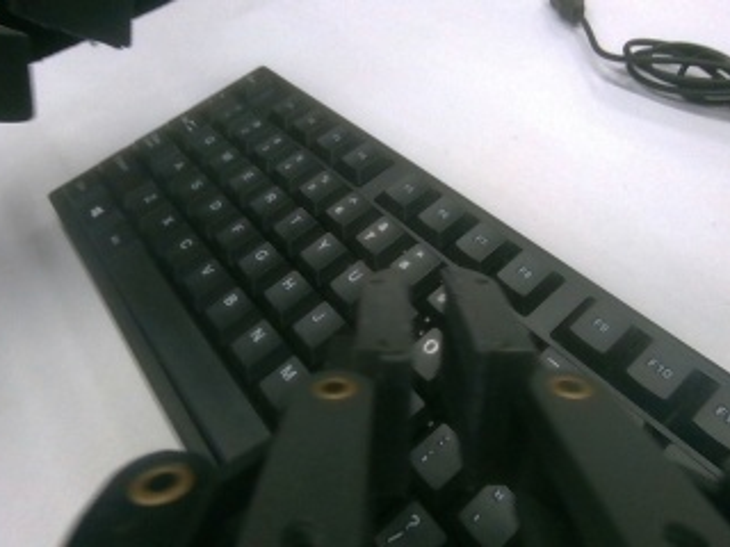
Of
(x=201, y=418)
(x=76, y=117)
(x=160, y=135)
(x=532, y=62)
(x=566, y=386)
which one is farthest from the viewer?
(x=76, y=117)

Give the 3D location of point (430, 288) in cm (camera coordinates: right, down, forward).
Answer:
(2.2, 0.5, 16.5)

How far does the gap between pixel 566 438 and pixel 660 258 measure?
14.8cm

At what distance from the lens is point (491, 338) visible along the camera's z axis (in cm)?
7.6

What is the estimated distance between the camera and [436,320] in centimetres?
15.6

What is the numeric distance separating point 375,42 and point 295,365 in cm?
22.8

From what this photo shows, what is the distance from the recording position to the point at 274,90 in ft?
0.84

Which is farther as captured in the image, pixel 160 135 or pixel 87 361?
pixel 160 135

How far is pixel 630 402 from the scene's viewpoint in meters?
0.13

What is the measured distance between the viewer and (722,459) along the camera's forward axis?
0.12 meters

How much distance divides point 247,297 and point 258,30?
0.774 feet

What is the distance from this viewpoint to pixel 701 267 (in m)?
0.17

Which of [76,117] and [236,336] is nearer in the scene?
[236,336]

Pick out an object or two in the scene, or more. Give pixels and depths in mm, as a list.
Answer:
- keyboard [274, 229]: 190 mm

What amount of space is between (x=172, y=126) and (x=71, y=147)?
3.28 inches

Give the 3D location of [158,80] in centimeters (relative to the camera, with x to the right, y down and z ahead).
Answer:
(-13.0, -12.2, 31.7)

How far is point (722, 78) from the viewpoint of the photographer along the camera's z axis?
217 mm

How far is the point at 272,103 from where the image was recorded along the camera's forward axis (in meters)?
0.25
